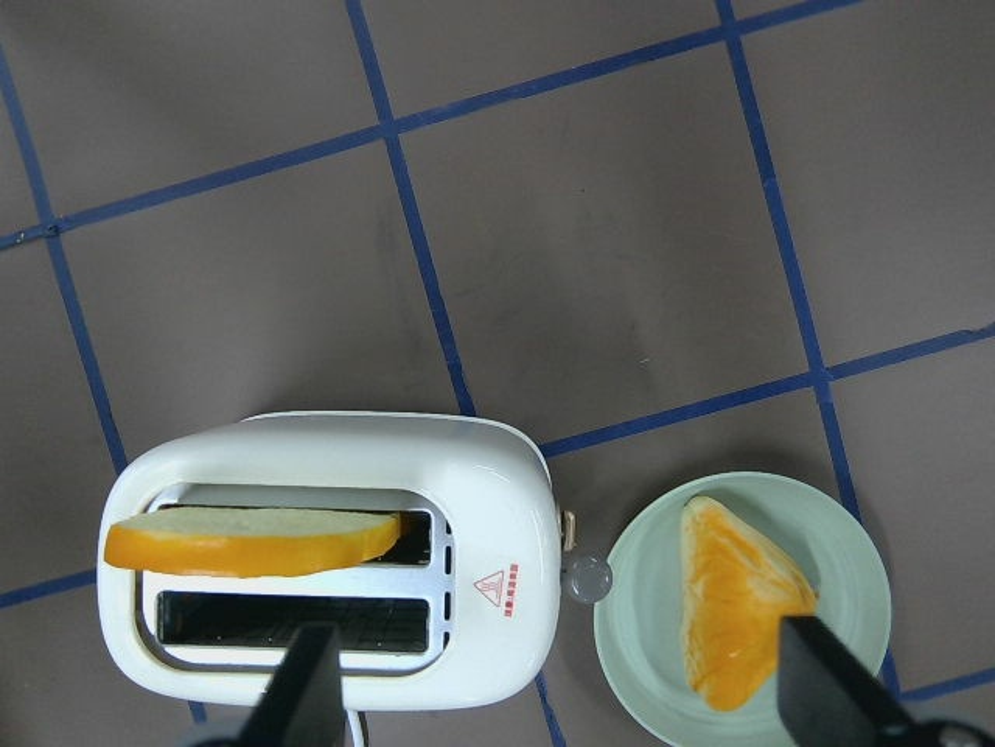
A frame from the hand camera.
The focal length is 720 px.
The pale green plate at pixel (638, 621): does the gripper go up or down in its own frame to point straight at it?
In the tool frame, the vertical direction toward the pale green plate at pixel (638, 621) is down.
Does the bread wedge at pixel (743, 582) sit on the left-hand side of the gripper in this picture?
no
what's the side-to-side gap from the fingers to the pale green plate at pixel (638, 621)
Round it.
3 inches right to line up with the pale green plate at pixel (638, 621).
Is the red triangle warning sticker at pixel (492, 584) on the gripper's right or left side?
Should be left.
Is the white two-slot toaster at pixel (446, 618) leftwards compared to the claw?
yes
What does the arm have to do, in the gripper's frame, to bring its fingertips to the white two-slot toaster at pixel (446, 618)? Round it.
In the end effector's own frame, reaching the white two-slot toaster at pixel (446, 618) takes a move of 1 inch left, 3 inches down and 7 inches forward.
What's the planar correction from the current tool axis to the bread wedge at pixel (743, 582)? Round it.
The alignment correction needed for the bread wedge at pixel (743, 582) in gripper coordinates is 6 inches right and 4 inches down.
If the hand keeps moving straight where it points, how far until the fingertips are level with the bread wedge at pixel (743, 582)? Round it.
11 inches along the approach axis.
